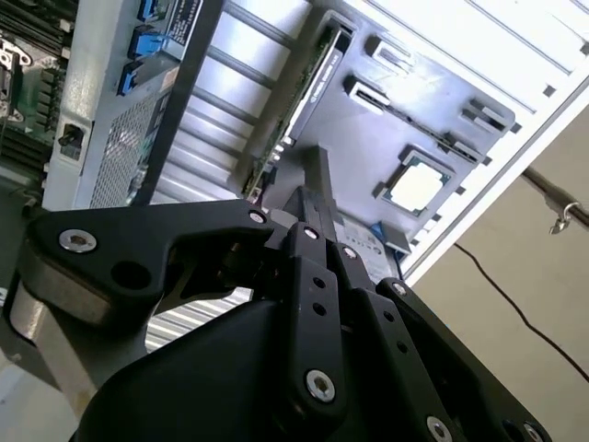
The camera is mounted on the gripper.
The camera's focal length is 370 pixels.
Prompt: The spot at pixel (x=498, y=35) and the spot at pixel (x=273, y=268): which one is nearer to the camera?
Response: the spot at pixel (x=273, y=268)

Prompt: 0.4 m — is the spot at pixel (x=403, y=34) closer than that to the camera? (yes/no)
Response: yes

Prompt: Which is closer to the camera if you compare the spot at pixel (x=320, y=138) and the spot at pixel (x=546, y=278)?
Response: the spot at pixel (x=320, y=138)

Prompt: Depth reading at the spot at pixel (x=252, y=86) in m?
Response: 0.338 m

Prompt: How far from the camera would you say the spot at pixel (x=444, y=45) is in m?
Response: 0.316 m

